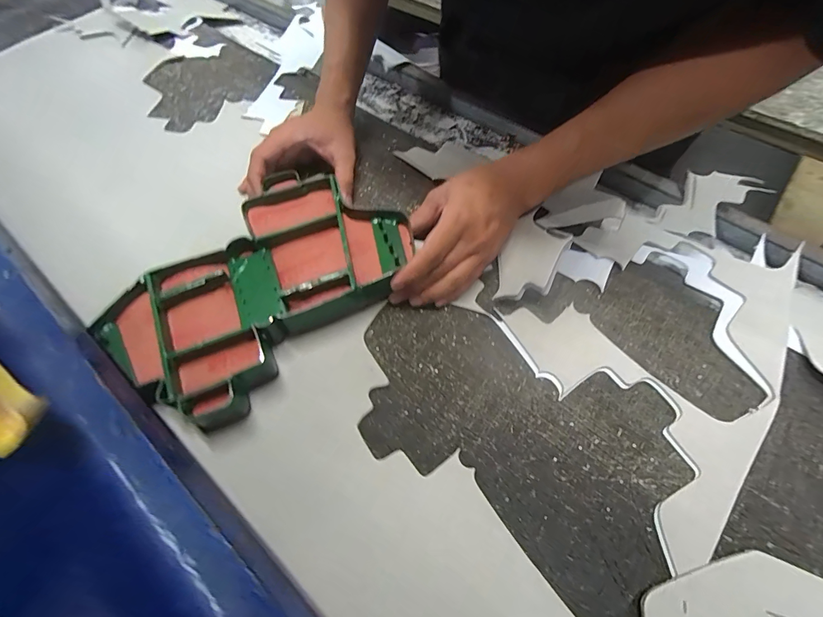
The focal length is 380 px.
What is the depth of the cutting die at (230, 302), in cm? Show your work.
Edges: (148, 403), (377, 210)
Actual span: about 27.5 cm
Apparent span = sqrt((377 - 148)^2 + (403 - 210)^2) = 299 px
Depth = focal length * actual span / apparent span = 380 * 27.5 / 299 = 34.9 cm
